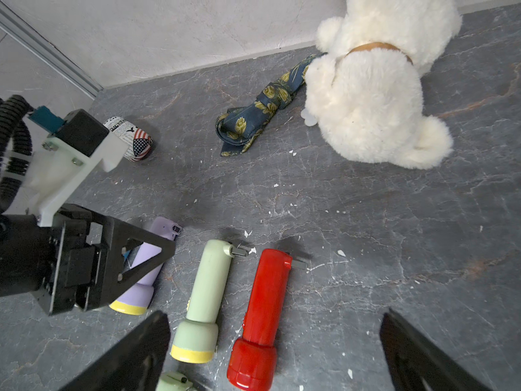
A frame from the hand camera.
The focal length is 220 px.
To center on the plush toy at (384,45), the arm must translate right.
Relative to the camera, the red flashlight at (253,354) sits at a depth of 0.204 metres.
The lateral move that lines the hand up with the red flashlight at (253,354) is 0.024 metres to the left.
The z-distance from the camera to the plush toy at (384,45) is 0.221 metres.
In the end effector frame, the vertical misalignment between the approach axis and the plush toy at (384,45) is 0.116 metres up.
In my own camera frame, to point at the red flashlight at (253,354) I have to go down.
